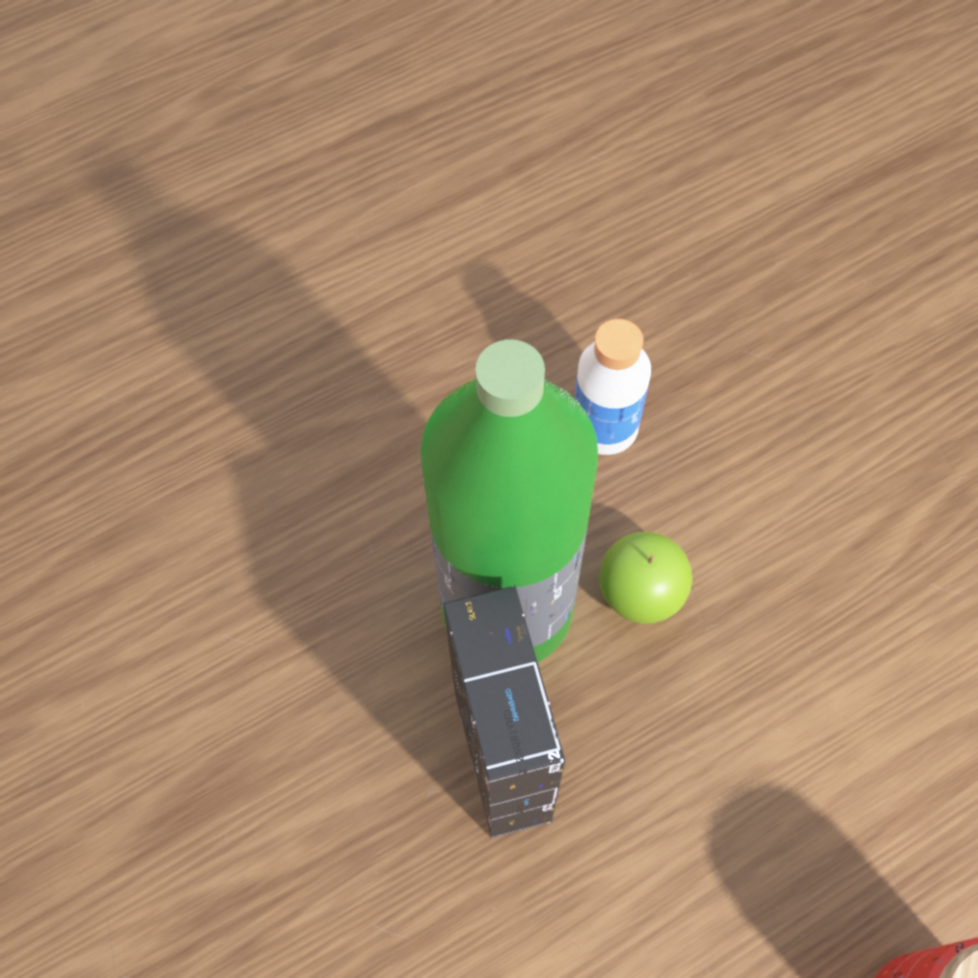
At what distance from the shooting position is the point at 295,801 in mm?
756

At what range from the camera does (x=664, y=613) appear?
770 mm

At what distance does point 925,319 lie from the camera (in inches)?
35.43

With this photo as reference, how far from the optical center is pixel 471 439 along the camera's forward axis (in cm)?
55.5

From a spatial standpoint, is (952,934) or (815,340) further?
(815,340)

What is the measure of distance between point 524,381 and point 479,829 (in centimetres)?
34.2

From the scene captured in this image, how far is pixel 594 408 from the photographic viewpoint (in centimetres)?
80.1

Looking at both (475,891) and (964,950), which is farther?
(475,891)

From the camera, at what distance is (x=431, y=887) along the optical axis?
73.4 centimetres

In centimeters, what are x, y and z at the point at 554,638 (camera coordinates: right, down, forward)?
(4.1, 9.5, 76.6)

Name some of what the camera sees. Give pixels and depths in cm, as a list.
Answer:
- bottle (511, 489): 56.4 cm

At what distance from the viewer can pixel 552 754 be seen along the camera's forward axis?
58.7 cm

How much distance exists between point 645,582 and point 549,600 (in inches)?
3.76

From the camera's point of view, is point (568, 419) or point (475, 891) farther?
point (475, 891)

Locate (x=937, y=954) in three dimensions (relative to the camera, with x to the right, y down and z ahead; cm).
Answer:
(23.1, 23.9, 62.2)

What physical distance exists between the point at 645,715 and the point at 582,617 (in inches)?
3.02

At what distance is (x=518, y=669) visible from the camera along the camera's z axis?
0.605 meters

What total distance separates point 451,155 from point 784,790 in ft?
1.798
